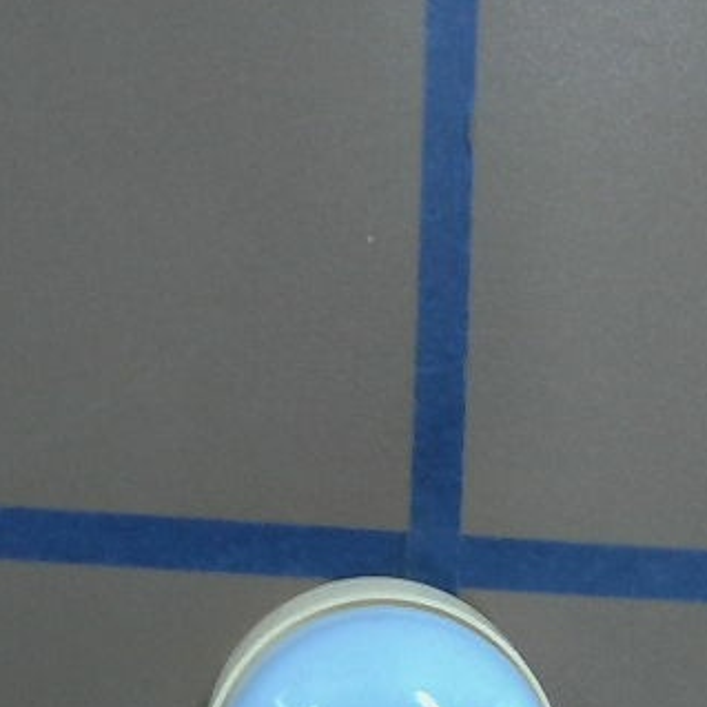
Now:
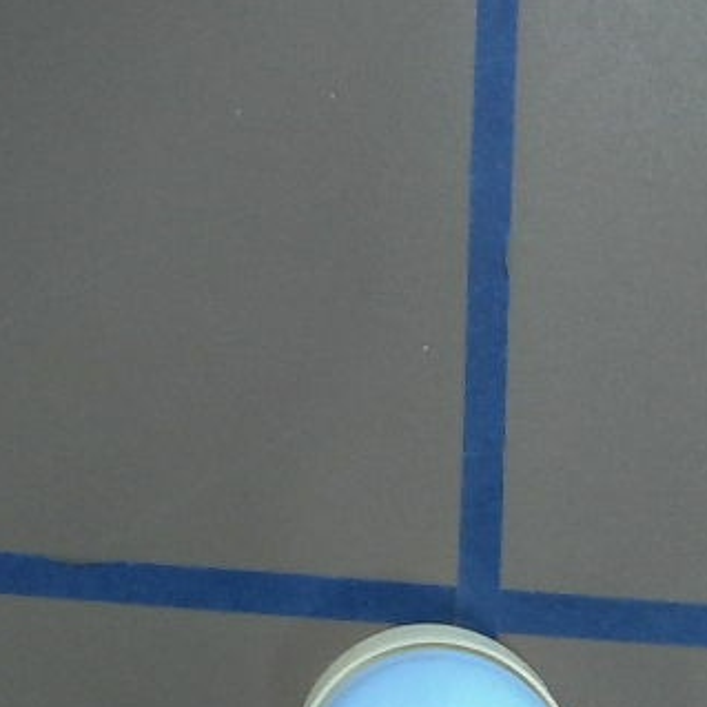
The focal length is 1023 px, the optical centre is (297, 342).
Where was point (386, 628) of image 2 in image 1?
[321, 583]
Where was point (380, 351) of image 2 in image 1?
[314, 243]
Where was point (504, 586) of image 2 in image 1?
[466, 531]
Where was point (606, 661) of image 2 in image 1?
[589, 621]
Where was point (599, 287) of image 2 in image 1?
[581, 166]
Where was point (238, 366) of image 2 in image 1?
[138, 261]
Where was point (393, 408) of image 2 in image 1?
[330, 314]
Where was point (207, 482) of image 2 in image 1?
[98, 405]
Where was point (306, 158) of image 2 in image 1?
[225, 5]
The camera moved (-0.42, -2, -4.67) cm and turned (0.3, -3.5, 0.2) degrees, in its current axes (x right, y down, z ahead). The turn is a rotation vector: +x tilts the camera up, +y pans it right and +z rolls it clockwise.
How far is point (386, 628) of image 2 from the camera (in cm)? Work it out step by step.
Match in image 1: (321, 583)
Lens distortion: small
With the camera's turn undone = (321, 583) rotated by (-0.3, 3.5, -0.2) degrees = (385, 589)
Parallax in y = 589 - 628 = -39 px
Pixels from centre = 589 - 342 = 247 px
Depth = (focal length * move down - pixels from centre * move ahead) / parallax = (1023 * (-2) - 247 * (-4.67)) / (-39) = (-2046 - (-1153.49)) / (-39) = -892.51 / (-39) = 22.9 cm
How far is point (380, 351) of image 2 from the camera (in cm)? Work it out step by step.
Match in image 1: (314, 243)
Lens distortion: small
With the camera's turn undone = (314, 243) rotated by (-0.3, 3.5, -0.2) degrees = (376, 248)
Parallax in y = 248 - 351 = -103 px
Pixels from centre = 248 - 342 = -94 px
Depth = (focal length * move down - pixels from centre * move ahead) / parallax = (1023 * (-2) - (-94) * (-4.67)) / (-103) = (-2046 - 438.98) / (-103) = -2484.98 / (-103) = 24.1 cm
